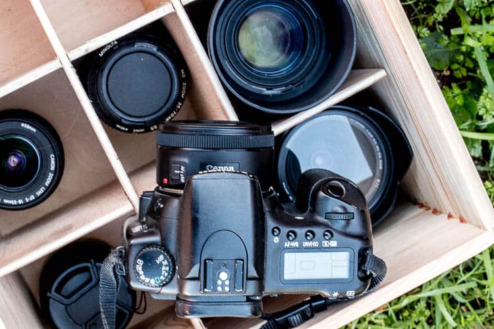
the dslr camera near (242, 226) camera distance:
19.8 in
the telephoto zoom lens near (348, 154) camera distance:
25.0 in
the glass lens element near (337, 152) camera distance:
25.0 in
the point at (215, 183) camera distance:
19.7 in
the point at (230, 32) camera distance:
23.7 in
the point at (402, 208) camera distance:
26.0 in
